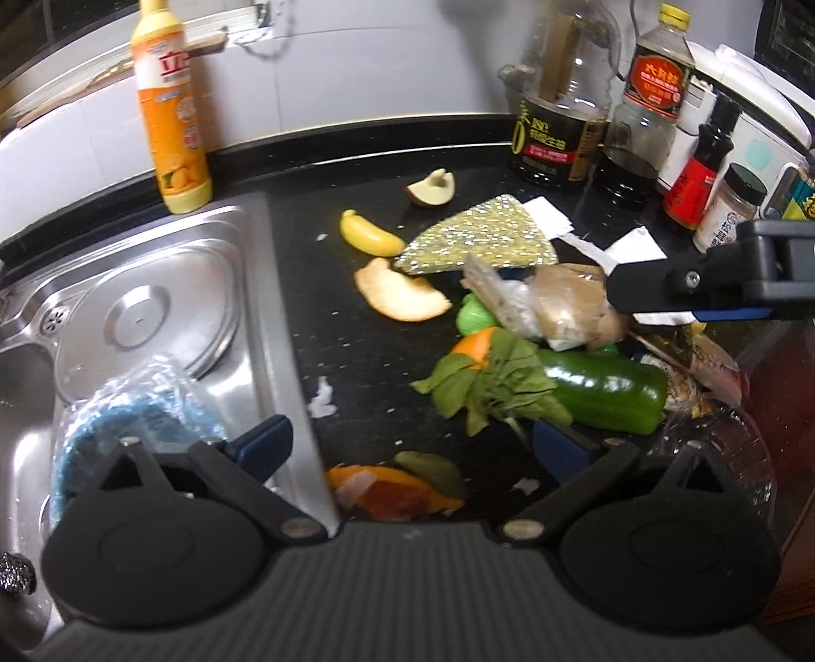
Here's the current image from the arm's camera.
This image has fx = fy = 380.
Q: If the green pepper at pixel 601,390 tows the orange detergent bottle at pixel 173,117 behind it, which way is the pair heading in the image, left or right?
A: right
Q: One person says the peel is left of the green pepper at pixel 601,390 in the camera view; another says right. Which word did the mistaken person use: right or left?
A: right
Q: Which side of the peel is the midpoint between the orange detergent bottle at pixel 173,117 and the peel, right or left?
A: left
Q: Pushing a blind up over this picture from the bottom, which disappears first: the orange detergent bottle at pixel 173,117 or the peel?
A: the peel
